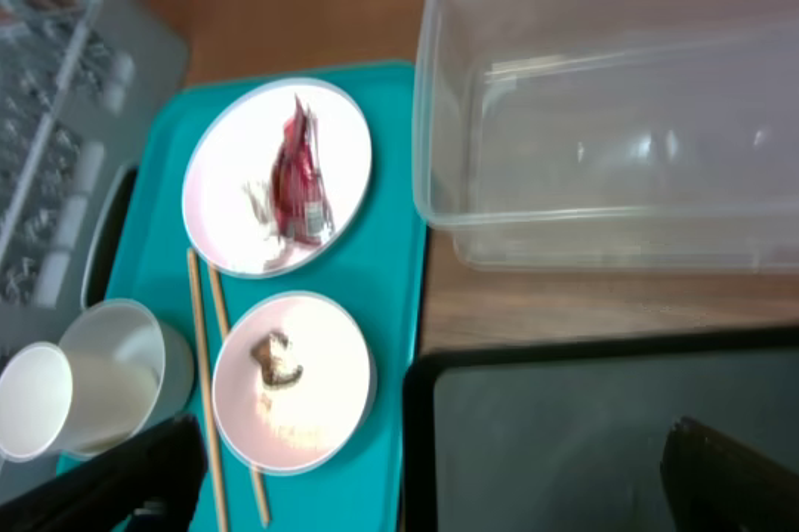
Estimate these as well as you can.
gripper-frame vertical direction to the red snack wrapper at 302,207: Down.
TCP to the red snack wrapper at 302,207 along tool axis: 312 mm.
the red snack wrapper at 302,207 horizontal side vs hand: Left.
